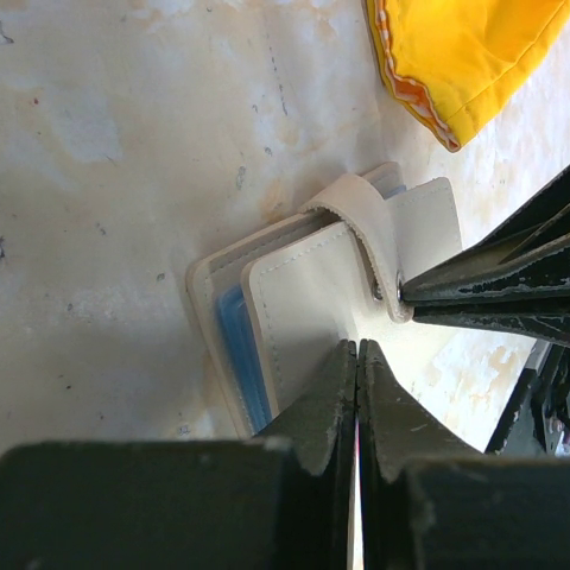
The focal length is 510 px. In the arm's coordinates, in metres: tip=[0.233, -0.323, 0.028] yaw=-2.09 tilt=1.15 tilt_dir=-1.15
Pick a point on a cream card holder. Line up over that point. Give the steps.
Cream card holder: at (308, 279)
Going straight down, the gripper lands at: (356, 351)
Gap right in the image ≈ -0.018 m
Gap up in the image ≈ 0.021 m
Image right, in the arm's axes = (cos(yaw), sin(yaw)) = (cos(-2.09), sin(-2.09)) = (-0.496, -0.868)
Image up, in the arm's axes = (-sin(yaw), cos(yaw)) = (0.868, -0.496)
Move = gap right · image right + gap up · image up = -0.018 · (-0.496, -0.868) + 0.021 · (0.868, -0.496) = (0.027, 0.005) m
Target = tip + move = (0.233, -0.323) + (0.027, 0.005) = (0.260, -0.318) m
Distance to move = √(0.027² + 0.005²) = 0.027 m
Lined up already (within 0.02 m)? 0.027 ≥ 0.02, so no
